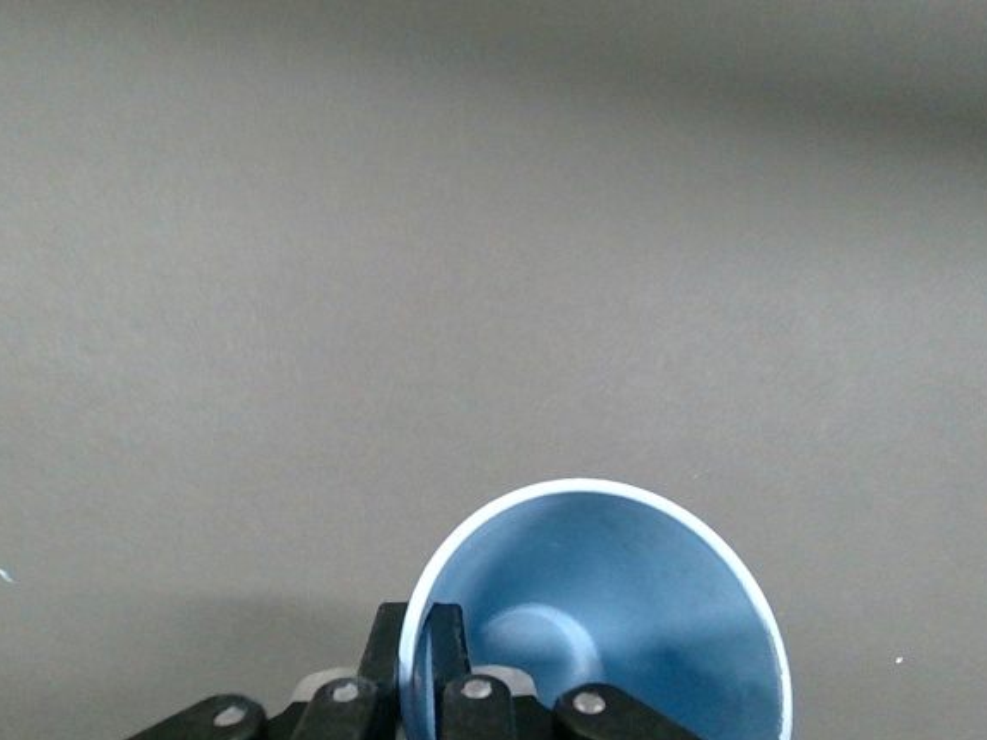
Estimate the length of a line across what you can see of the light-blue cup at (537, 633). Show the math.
Physical size ≈ 8.9 cm
Edge pixels: (400, 636), (778, 628)
Apparent size = sqrt((778 - 400)^2 + (636 - 628)^2) = 378 px
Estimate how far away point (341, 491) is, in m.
0.322
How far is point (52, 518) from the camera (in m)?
0.302
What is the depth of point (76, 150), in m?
0.321
